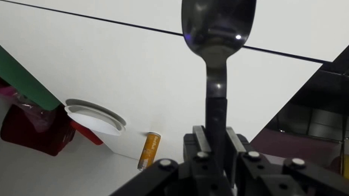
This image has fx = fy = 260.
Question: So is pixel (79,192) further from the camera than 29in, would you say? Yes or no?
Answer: Yes.

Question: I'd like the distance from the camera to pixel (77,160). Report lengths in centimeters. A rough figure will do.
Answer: 184cm.

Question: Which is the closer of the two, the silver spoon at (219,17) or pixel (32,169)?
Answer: The silver spoon at (219,17).

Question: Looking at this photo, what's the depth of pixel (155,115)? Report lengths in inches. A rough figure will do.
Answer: 35in.

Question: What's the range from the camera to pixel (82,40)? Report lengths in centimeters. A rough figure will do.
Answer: 56cm.

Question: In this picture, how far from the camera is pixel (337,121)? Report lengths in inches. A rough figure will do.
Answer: 83in.

